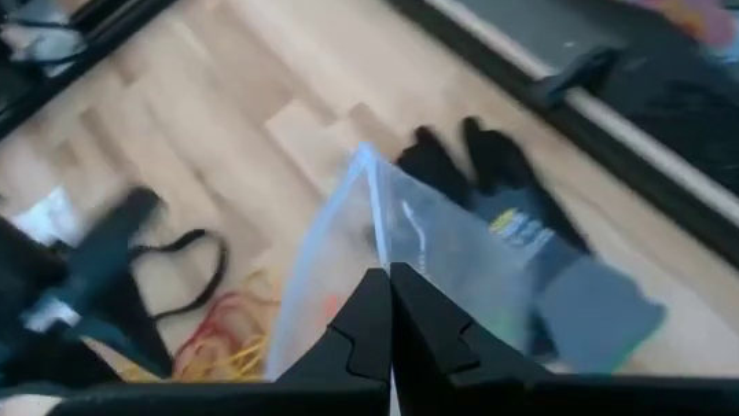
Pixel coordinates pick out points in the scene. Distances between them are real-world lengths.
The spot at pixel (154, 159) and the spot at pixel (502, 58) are 35.5 cm apart.
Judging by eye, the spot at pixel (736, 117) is 50.5 cm from the camera.
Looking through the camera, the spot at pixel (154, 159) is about 45.2 cm away.
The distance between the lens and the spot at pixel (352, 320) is 7.4 cm.
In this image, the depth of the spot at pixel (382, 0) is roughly 47.5 cm.
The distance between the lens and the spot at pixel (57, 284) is 22.0 cm.
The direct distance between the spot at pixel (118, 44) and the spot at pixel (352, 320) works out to 57.7 cm.
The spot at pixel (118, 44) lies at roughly 51.8 cm from the camera.
